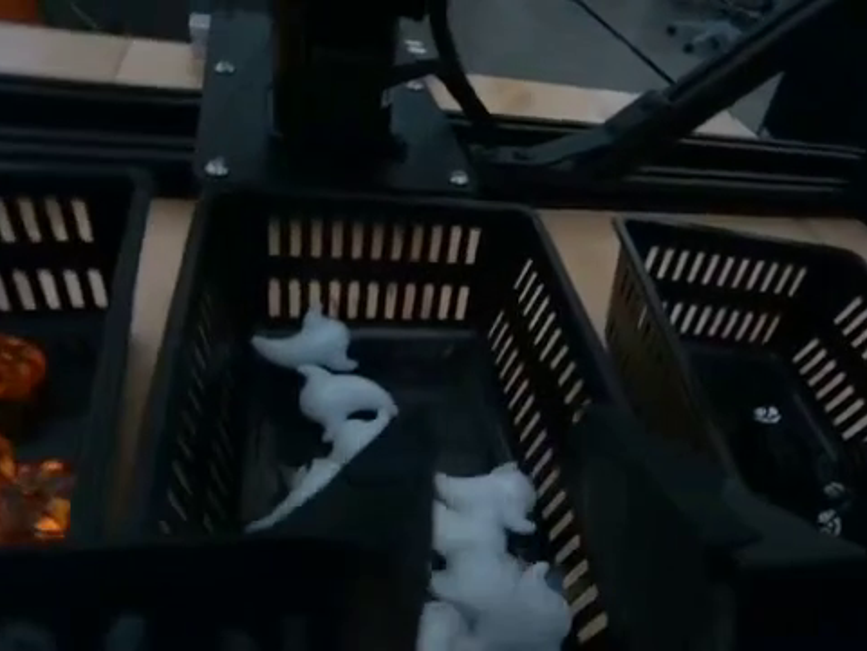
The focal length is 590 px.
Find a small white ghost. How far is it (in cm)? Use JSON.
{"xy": [336, 396], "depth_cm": 18.4}
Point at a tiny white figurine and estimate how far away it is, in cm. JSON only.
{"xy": [316, 344], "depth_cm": 19.8}
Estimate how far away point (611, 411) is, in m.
0.103
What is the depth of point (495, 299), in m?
0.221
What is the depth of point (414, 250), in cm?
20.8
